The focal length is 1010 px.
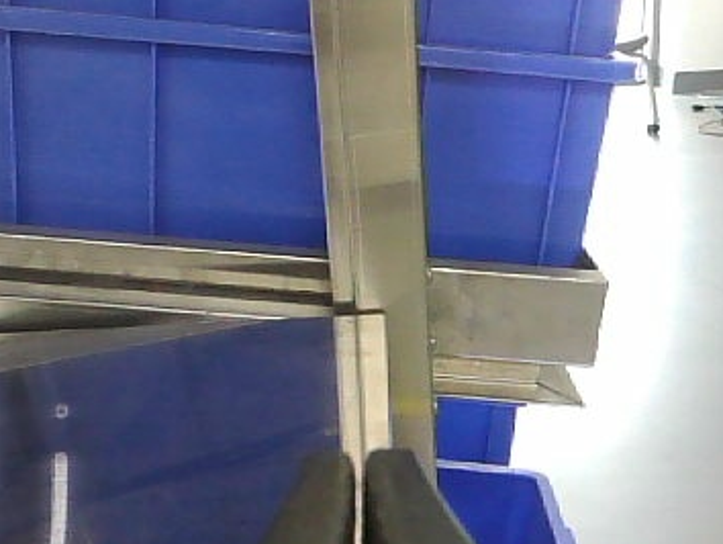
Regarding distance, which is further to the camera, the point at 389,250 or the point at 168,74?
the point at 168,74

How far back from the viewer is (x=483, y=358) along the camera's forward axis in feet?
2.435

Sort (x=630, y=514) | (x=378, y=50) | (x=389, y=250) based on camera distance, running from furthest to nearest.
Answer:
(x=630, y=514)
(x=389, y=250)
(x=378, y=50)

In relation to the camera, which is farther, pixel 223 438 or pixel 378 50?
pixel 378 50

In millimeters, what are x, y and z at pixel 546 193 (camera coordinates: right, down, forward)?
(134, -57, 738)

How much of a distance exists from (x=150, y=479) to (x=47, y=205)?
1.069ft

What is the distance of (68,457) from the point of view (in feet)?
1.617

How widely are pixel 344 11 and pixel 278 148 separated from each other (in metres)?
0.149

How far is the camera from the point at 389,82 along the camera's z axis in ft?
1.984

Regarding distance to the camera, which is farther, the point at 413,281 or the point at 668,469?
the point at 668,469

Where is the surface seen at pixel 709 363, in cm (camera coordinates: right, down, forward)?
(86.3, 22.7, 252.7)

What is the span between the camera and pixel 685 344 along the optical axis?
2633 millimetres

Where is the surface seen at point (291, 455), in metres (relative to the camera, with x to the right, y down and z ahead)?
(-0.034, 0.088, 0.485)

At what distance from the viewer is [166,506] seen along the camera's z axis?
447mm

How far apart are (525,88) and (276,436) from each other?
0.333 metres

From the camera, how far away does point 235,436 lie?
0.505m

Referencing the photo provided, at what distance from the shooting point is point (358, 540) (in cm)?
10.7

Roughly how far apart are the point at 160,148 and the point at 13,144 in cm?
10.4

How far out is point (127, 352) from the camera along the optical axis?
60.8 cm

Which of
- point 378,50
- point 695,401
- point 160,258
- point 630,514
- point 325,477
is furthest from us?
point 695,401

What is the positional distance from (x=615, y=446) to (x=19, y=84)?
1.744 metres

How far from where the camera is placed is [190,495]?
455mm
